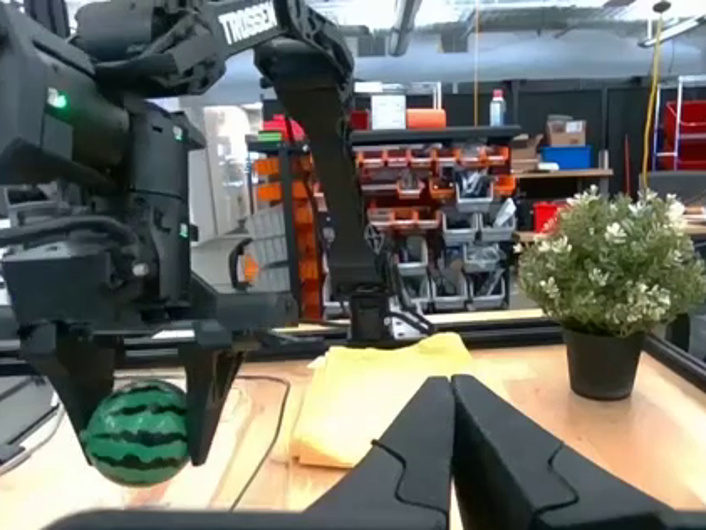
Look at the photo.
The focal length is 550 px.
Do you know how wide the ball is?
5.8 cm

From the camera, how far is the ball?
29.8 cm

